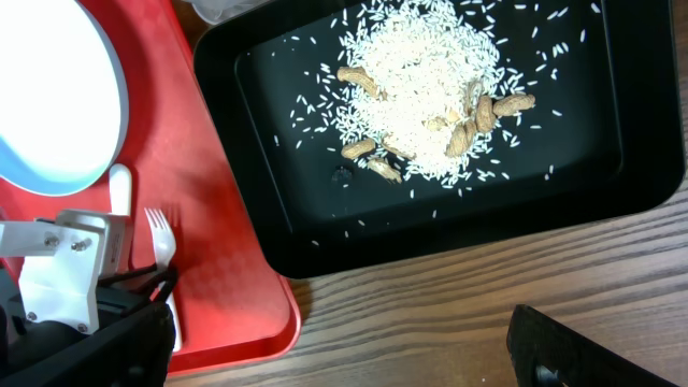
Input: For a student exercise: find the displacement, in the gripper frame, from the fingertips to the shallow black tray at [610, 145].
Output: Should be 18 cm right, 0 cm up and 15 cm forward.
Input: How far past the fingertips, in the pointing direction, is the white plastic utensil at [161, 230]?
Output: 20 cm forward.
Input: How far does the hand need to go straight ahead to be even with the red tray at [238, 307]?
Output: 18 cm or so.
Input: How far should the hand move laterally to line up with the white plastic utensil at [161, 230]?
Output: 17 cm left, more or less.
